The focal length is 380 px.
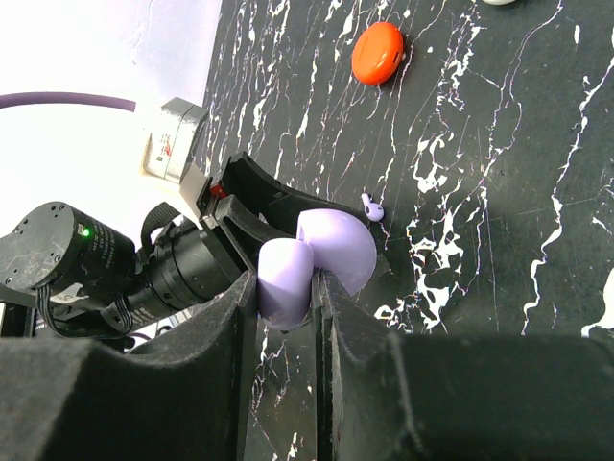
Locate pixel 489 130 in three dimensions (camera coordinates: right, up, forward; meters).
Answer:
(0.116, 0.066, 0.239)

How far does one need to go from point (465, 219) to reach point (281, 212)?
0.140 metres

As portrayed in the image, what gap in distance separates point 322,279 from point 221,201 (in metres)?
0.117

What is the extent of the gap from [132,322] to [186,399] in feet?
0.844

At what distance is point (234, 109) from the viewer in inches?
23.25

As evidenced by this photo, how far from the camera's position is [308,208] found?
308 mm

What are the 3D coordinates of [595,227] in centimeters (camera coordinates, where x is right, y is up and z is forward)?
(14.5, 0.4, 18.8)

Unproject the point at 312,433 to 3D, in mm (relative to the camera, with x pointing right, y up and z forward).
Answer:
(4, -189, 356)

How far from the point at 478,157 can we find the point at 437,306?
10.3cm

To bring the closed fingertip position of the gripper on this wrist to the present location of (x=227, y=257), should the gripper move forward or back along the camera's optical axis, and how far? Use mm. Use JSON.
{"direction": "forward", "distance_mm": 97}

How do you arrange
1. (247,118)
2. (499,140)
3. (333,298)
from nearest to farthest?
1. (333,298)
2. (499,140)
3. (247,118)

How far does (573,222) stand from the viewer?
19.6 centimetres

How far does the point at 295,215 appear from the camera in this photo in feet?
1.020

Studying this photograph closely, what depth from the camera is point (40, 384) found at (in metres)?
0.031

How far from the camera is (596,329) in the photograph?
0.183 metres

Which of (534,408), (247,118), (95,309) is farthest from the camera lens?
(247,118)

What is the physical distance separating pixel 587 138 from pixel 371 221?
0.157 m

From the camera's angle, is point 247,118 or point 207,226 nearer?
point 207,226

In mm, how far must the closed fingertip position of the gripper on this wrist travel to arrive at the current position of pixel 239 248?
80

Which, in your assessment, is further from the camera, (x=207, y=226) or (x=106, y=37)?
(x=106, y=37)

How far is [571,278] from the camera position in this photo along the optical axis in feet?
0.637

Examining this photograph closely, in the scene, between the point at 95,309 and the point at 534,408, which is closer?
the point at 534,408

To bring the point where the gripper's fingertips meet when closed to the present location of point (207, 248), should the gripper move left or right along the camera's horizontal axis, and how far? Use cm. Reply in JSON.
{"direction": "left", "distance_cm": 5.6}

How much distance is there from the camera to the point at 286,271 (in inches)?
5.07

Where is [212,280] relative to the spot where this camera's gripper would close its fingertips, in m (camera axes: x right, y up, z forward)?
(-0.059, -0.016, 0.116)

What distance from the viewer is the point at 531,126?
218 millimetres

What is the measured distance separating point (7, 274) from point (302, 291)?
18.5 cm
